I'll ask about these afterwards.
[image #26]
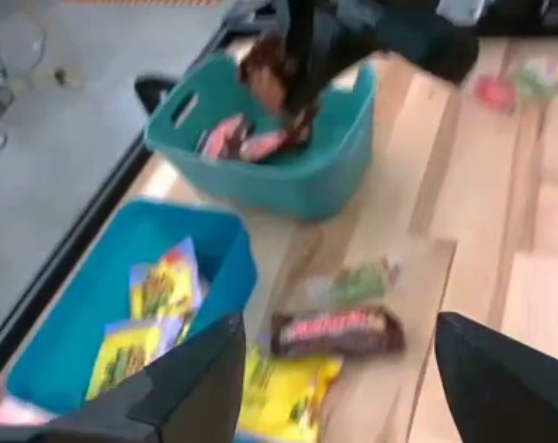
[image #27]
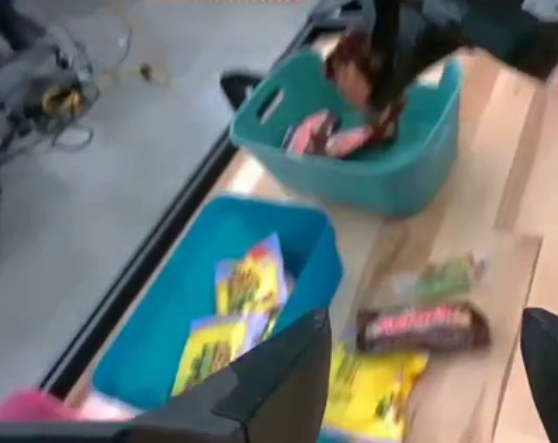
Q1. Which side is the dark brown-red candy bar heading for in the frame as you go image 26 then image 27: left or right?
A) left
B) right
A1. B

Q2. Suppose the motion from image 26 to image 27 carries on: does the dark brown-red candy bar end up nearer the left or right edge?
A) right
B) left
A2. A

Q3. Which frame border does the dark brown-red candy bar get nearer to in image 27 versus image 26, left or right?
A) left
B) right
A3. B

